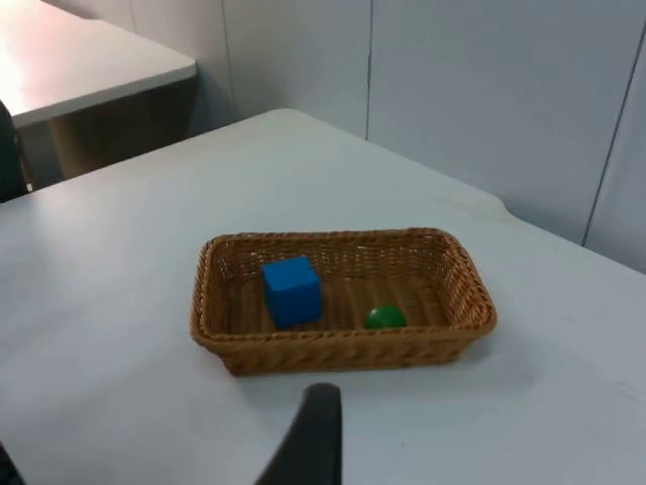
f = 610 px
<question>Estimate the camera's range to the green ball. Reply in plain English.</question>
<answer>That's 61.3 cm.</answer>
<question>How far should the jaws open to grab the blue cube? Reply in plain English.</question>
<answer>Something like 5.9 cm.</answer>
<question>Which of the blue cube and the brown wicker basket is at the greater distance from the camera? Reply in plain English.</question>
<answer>The brown wicker basket.</answer>
